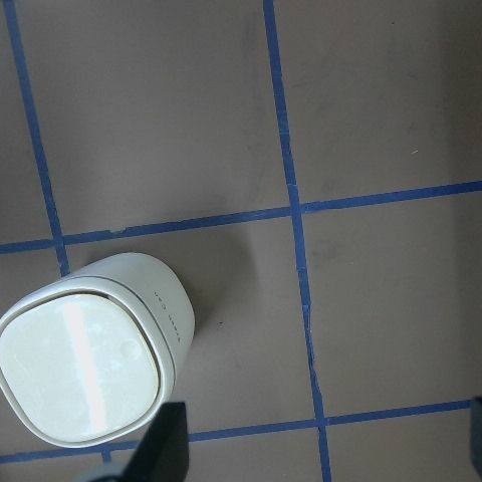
how far ahead along the gripper direction is the lid
Answer in centimeters. Use a full sentence. -> Measured along the approach axis, the fingertips are short of the lid by 19.0 centimetres.
Which way must you shift to be aligned with the lid: left or right? Use a full sentence. -> Relative to my fingers, the lid is on my left.
